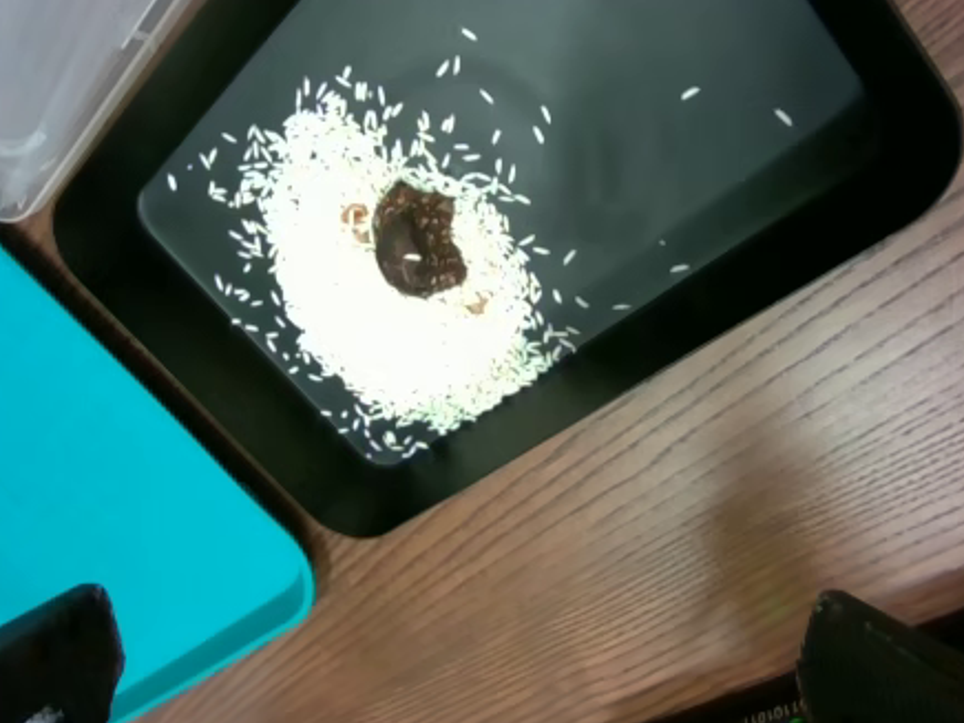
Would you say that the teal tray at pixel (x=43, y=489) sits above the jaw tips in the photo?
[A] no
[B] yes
B
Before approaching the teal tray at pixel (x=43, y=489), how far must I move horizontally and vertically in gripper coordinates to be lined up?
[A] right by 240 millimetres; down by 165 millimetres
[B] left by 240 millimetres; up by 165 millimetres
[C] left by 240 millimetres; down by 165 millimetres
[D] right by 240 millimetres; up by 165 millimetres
C
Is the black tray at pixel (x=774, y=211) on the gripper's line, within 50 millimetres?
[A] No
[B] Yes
A
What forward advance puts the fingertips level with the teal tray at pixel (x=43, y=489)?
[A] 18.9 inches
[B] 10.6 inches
B
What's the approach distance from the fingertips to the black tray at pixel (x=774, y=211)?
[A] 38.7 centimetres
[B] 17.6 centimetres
B
